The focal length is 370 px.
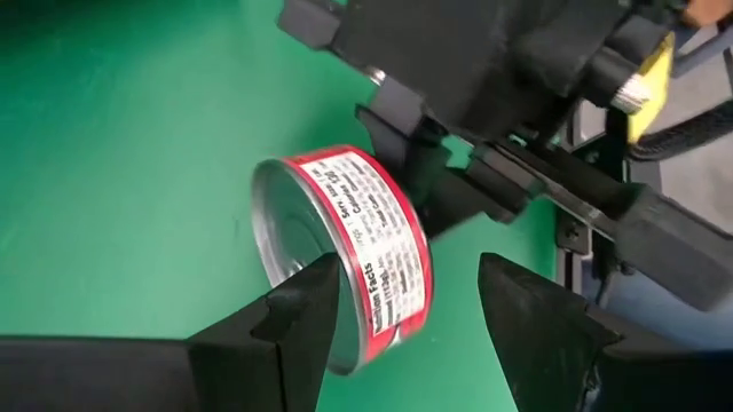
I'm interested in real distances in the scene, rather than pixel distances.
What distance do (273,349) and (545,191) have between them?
9.5cm

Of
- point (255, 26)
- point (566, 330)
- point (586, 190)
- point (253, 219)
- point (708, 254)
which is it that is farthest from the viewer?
point (255, 26)

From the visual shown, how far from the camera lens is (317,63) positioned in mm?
227

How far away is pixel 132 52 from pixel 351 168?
16.3 cm

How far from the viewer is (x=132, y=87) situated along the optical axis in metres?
0.191

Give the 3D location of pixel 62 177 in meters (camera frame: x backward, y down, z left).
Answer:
(-0.169, -0.015, 0.142)

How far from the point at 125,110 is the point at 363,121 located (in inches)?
5.18

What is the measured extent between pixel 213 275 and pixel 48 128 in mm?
105

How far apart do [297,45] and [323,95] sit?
38 millimetres

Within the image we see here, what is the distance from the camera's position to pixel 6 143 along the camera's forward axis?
16.7cm

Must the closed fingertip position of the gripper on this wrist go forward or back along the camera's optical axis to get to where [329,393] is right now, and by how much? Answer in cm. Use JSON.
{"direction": "forward", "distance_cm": 6.0}

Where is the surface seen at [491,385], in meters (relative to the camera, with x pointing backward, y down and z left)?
(-0.190, 0.091, -0.063)

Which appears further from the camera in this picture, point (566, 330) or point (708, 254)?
point (708, 254)

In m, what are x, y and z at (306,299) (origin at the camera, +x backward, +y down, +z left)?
(-0.079, 0.019, 0.014)

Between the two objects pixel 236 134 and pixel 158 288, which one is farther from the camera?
pixel 236 134

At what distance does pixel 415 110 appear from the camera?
0.127 meters

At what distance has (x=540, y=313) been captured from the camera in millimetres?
74

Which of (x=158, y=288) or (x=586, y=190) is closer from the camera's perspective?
(x=586, y=190)

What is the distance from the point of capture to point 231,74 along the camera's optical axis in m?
0.209

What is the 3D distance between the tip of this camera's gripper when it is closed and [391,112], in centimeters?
5.7

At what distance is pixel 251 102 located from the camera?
207 millimetres

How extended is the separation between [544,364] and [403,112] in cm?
8.8

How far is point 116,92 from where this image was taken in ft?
0.618

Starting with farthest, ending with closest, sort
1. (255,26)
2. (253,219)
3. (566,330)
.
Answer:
1. (255,26)
2. (253,219)
3. (566,330)

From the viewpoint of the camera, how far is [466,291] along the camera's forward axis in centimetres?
20.4

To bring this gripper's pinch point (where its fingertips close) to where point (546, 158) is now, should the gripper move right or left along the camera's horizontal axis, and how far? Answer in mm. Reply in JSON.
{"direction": "right", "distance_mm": 48}

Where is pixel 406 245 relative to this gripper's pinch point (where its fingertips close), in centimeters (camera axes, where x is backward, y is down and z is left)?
(-0.3, -0.8, -0.1)
